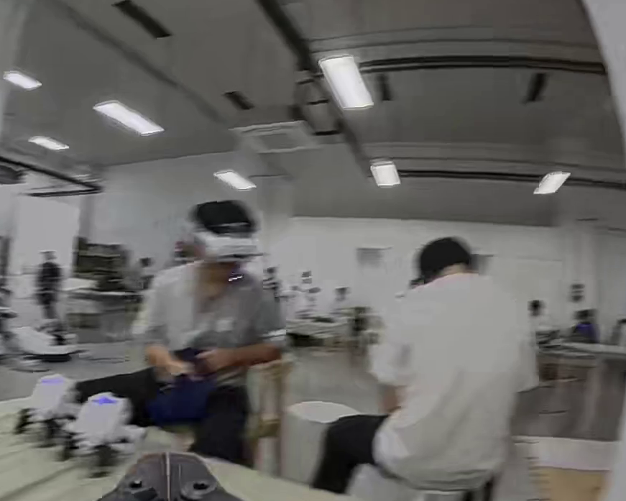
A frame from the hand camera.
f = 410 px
1. Does the point at <179, 376> or the point at <327, 76> sit farther from the camera?
point at <327, 76>
2. How far away does the point at <421, 329> sit from the point where this was shot? (in metres) A rough figure will do.
1.1
3. I want to know how far the point at <383, 291> is from the camera. (in metres) A rough figure will do.
8.8
4. Camera distance of the point at <46, 164>? (in metres) A rough figure will do.
8.8
5. Who's closer to the camera, the point at <410, 199> or the point at <240, 417>?
point at <240, 417>
